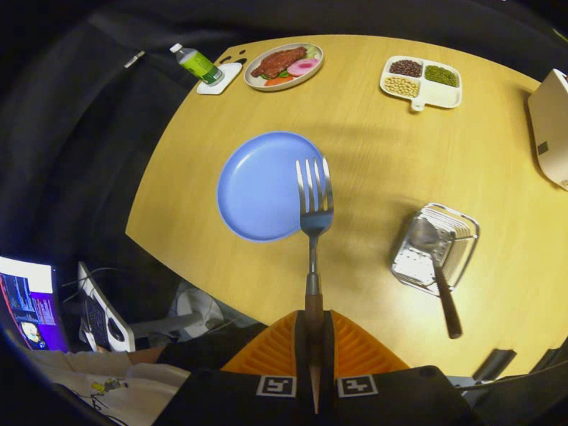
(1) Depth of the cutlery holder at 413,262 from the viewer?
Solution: Approximately 27.6 centimeters
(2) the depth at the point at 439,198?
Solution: Approximately 28.7 centimeters
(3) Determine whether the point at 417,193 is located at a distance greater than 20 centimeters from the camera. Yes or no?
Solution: Yes
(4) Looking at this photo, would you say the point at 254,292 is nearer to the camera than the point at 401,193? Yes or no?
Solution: No
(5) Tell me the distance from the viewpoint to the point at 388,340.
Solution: Approximately 27.8 centimeters
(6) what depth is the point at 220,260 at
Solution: Approximately 42.2 centimeters
